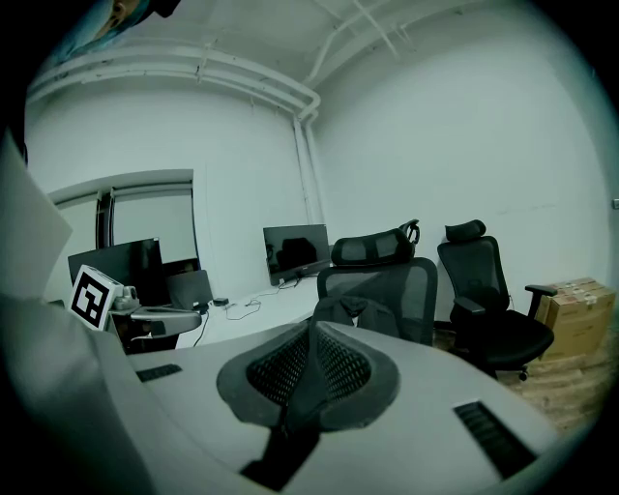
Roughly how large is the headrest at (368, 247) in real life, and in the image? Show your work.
Real span ≈ 38.9 cm
Endpoints: (331, 252), (413, 243)
Span in pixels = sqrt((413 - 331)^2 + (252 - 243)^2) = 82 px
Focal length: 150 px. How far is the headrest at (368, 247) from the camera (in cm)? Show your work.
Distance = focal length * real span / span in pixels = 150 * 38.9 / 82 = 71.2 cm
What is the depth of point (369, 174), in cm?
152.2
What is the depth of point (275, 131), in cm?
156.6
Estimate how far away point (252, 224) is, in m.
1.287
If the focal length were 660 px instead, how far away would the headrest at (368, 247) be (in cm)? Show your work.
Distance = focal length * real span / span in pixels = 660 * 38.9 / 82 = 313.1 cm
